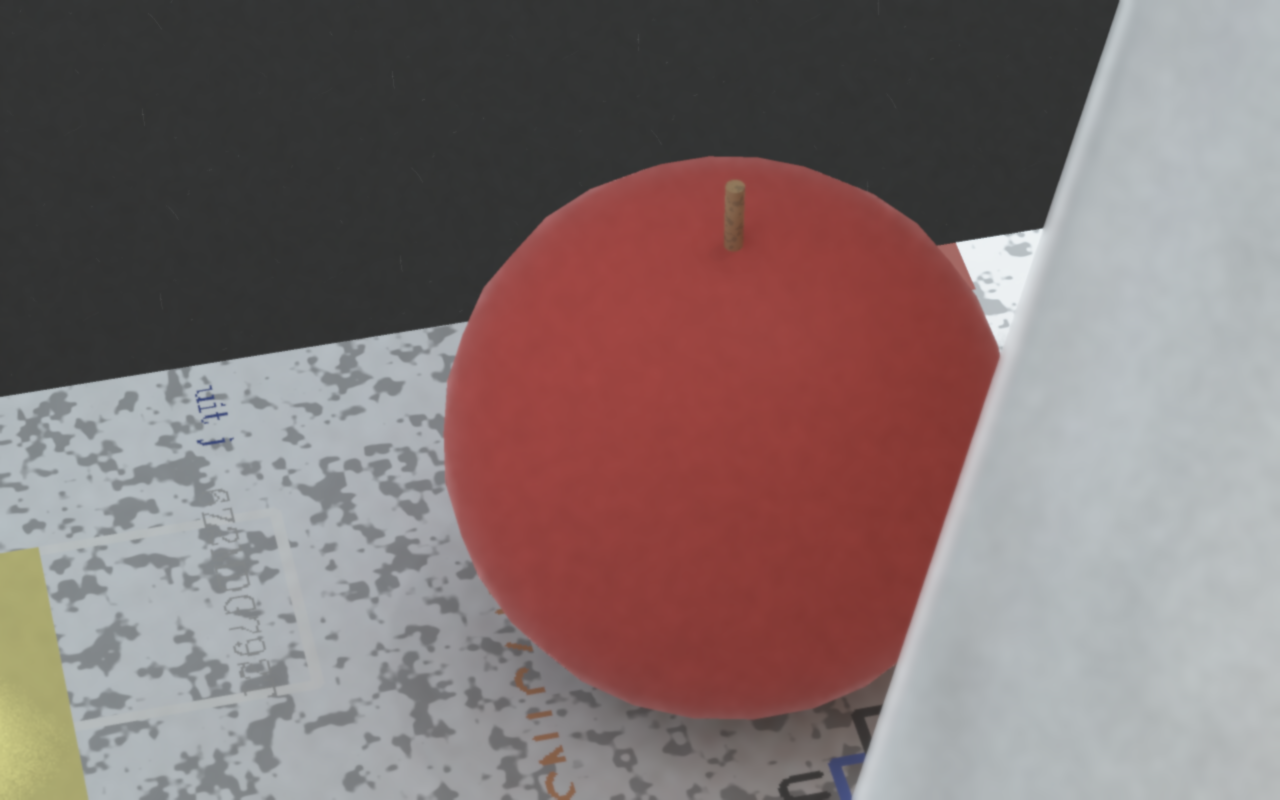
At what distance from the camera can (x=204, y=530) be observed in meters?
0.627

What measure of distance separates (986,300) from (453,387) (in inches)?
4.35

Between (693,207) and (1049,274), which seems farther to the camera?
(693,207)

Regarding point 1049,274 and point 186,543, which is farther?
point 186,543

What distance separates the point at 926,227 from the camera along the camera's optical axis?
1.158 meters

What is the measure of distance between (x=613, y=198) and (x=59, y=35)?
1.598ft

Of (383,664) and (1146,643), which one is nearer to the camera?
(1146,643)

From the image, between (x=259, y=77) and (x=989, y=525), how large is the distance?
2.573 ft

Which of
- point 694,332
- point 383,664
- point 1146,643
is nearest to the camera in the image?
point 1146,643

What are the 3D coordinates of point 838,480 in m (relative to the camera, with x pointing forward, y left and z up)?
(0.556, -0.025, -0.010)

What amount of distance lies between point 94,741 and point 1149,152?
1.123 ft

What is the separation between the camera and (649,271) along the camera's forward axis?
0.564 m

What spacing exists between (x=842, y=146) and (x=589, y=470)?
1.904 ft

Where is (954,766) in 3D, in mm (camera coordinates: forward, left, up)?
(300, -22, -25)

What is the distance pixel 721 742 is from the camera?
599 millimetres

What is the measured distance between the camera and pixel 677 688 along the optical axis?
1.879 ft

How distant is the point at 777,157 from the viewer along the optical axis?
3.699ft

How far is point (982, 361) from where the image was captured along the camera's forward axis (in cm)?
57.5

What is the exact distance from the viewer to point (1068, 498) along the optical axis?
0.287 m

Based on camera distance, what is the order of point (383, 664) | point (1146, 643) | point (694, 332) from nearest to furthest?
point (1146, 643) → point (694, 332) → point (383, 664)

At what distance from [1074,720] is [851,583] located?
27.3 centimetres

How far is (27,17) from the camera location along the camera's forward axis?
1.037m

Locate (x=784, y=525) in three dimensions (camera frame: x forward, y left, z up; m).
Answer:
(0.555, -0.018, -0.016)
